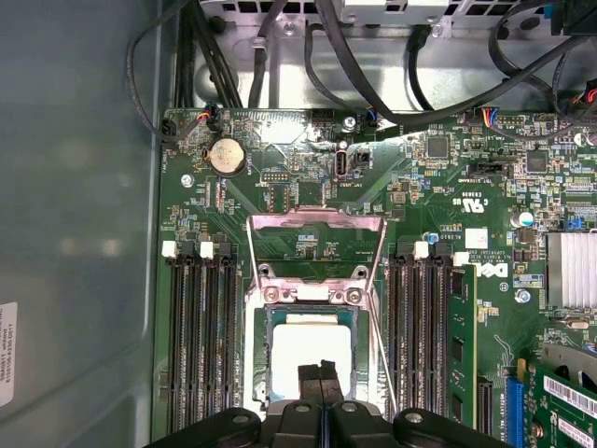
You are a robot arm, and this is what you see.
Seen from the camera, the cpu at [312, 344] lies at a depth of 202mm.
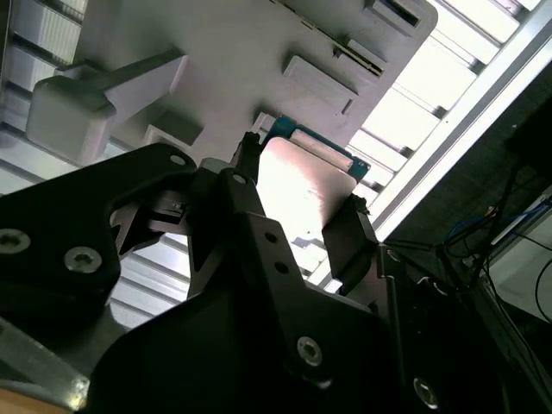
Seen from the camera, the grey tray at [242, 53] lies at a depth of 251mm.
